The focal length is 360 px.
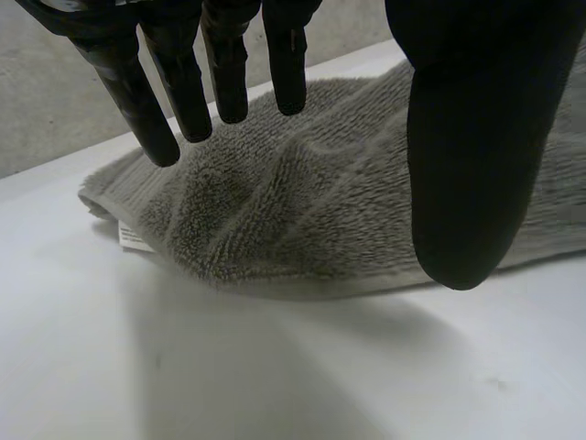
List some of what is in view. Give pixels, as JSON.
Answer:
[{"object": "small white label", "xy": [135, 236]}, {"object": "towel", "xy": [302, 211]}]

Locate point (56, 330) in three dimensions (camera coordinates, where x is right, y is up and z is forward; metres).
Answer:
(-0.160, -0.072, 0.240)

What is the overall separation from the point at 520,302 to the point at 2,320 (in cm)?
34.0

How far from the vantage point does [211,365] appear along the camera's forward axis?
7.28 inches

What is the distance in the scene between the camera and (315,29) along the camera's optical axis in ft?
2.283

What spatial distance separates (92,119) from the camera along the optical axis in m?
0.540

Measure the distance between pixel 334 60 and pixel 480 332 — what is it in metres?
0.674

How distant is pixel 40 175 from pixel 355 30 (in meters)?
0.637

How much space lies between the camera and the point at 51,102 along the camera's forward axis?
1.661 feet

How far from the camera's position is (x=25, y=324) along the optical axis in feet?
0.828

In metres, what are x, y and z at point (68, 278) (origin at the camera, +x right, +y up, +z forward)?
(-0.181, -0.044, 0.286)

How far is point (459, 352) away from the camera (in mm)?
163

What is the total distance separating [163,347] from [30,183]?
0.397m

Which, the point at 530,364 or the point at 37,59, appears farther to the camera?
the point at 37,59

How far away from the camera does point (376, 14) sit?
2.497 feet

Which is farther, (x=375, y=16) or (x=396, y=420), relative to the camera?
(x=375, y=16)

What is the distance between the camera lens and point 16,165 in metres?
0.507

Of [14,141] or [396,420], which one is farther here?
[14,141]
